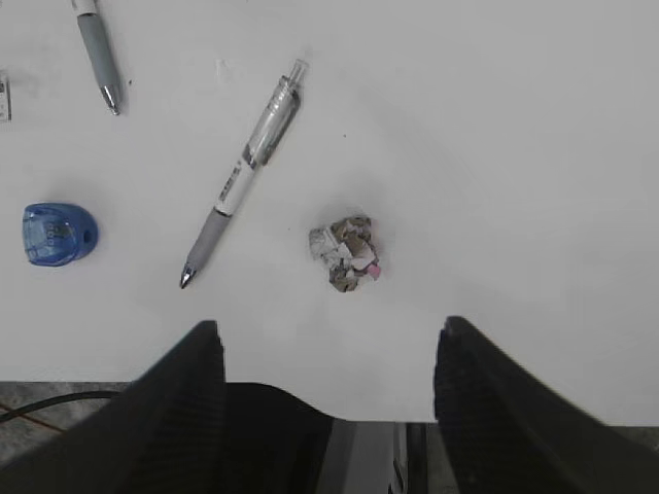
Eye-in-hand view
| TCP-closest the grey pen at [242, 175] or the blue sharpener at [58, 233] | The grey pen |
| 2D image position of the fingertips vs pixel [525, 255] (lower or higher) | Lower |
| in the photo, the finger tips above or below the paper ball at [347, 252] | Below |
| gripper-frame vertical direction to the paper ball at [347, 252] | Down |
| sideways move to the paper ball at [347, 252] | 1.3 cm to the right |
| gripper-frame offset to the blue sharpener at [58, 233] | 15.6 cm to the left, 5.5 cm down, 17.8 cm forward |
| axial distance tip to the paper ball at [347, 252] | 13.6 cm |
